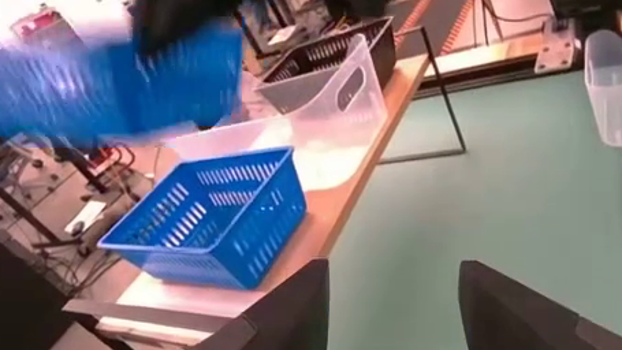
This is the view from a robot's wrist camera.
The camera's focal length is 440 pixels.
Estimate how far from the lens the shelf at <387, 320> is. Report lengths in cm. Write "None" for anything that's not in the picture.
approx. 43.1 centimeters
